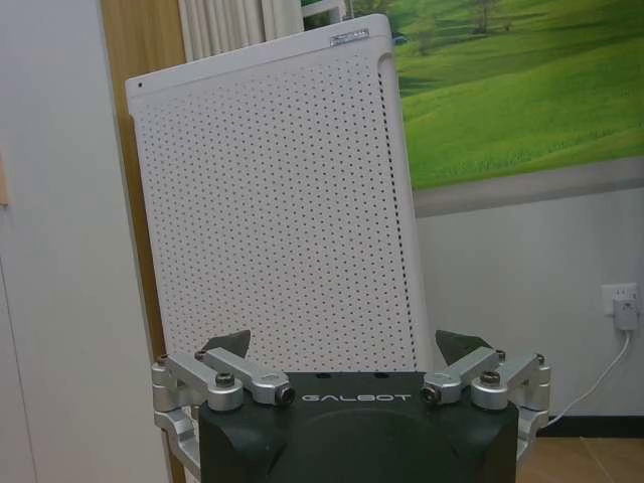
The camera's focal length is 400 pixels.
Which is at a greater distance from the camera, the surface at (262, 59) or the surface at (588, 116)?
Answer:
That's the surface at (588, 116).
What distance is the surface at (100, 457) from the camera at?
Answer:
Somewhere near 95.0 centimetres.
What distance separates the surface at (557, 240) from the camera?
Answer:
Maybe 110.9 centimetres.
I want to know how far the surface at (203, 60) is from the surface at (588, 116).
Answer:
~100.1 centimetres
The surface at (203, 60) is less than 60 centimetres from camera, true? Write 1 for yes and 0 for no.
Answer:
0
Estimate the distance between the camera and the surface at (293, 216).
Answer:
Somewhere near 75.5 centimetres.
